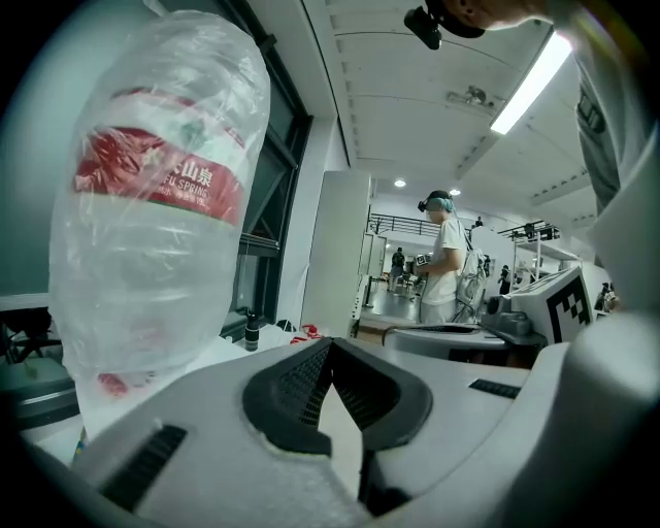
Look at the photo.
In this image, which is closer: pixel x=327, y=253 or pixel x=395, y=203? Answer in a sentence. Looking at pixel x=327, y=253 and pixel x=395, y=203, what sits nearer the lens is pixel x=327, y=253.
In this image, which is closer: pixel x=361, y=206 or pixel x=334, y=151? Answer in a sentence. Looking at pixel x=361, y=206 and pixel x=334, y=151, what sits nearer the lens is pixel x=361, y=206.
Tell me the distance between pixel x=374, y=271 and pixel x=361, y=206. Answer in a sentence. The direct distance between pixel x=374, y=271 and pixel x=361, y=206 works out to 0.65 m.
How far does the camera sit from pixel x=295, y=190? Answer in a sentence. The distance from the camera to pixel x=295, y=190 comes out to 1.35 m.
